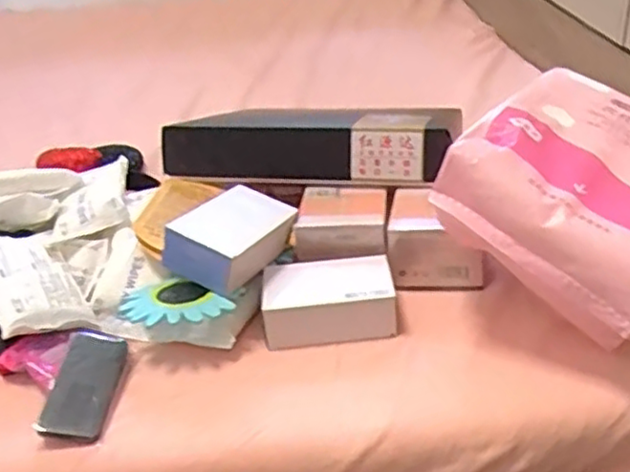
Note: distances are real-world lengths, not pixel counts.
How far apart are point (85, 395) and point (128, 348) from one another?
6.0 centimetres

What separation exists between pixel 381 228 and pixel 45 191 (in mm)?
289

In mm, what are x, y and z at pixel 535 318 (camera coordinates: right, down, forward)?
(162, 61, 486)

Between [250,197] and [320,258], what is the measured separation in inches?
3.03

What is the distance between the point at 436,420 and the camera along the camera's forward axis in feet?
1.383

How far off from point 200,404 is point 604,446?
262 millimetres

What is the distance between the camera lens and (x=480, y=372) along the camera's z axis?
1.463 feet

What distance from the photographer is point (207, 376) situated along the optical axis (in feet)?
1.556

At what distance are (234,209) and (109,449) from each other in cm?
20.8

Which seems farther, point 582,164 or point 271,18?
point 271,18

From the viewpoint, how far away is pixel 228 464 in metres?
0.416

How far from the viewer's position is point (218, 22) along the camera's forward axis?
44.45 inches

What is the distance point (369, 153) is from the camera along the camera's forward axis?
568 mm

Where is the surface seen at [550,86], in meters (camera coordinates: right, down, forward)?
(0.175, -0.112, 0.493)

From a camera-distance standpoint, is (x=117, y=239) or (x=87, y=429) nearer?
(x=87, y=429)

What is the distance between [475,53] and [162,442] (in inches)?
31.33

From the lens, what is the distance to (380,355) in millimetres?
480

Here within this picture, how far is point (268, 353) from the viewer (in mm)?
485

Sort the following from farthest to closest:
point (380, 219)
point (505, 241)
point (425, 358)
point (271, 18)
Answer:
point (271, 18) → point (380, 219) → point (425, 358) → point (505, 241)

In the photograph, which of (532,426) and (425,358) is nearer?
(532,426)

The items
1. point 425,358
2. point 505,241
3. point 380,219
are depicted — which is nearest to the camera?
point 505,241

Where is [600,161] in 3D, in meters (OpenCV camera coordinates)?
(0.187, -0.048, 0.431)

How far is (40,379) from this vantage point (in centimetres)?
46.7
